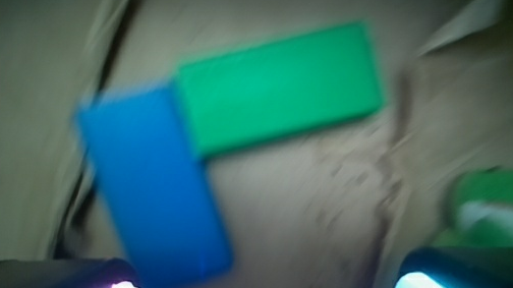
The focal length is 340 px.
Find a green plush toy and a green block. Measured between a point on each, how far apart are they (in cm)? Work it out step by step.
Green plush toy: pixel (507, 209), depth ≈ 8.7 cm
Green block: pixel (278, 90), depth ≈ 9.8 cm
Gap in the image plane ≈ 7.0 cm
Depth gap = 9.8 - 8.7 = 1.1 cm
Total distance = sqrt(gap in the image plane^2 + depth gap^2) = sqrt(7.0^2 + 1.1^2) = 7.1 cm
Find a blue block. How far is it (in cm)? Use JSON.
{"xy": [154, 186], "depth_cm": 9.5}
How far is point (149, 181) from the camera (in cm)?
9.5
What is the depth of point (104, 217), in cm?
10.7
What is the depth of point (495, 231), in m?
0.087
